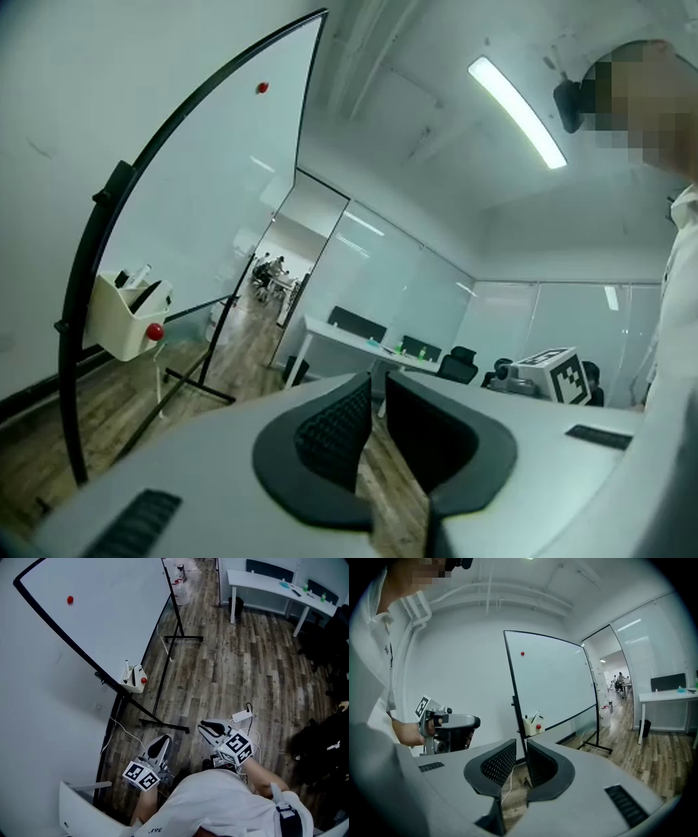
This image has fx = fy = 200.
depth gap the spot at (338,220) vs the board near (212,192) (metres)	2.08
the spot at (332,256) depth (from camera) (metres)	2.56
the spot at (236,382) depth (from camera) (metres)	1.74
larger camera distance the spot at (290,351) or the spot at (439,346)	spot at (439,346)
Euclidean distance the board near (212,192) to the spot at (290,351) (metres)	2.28
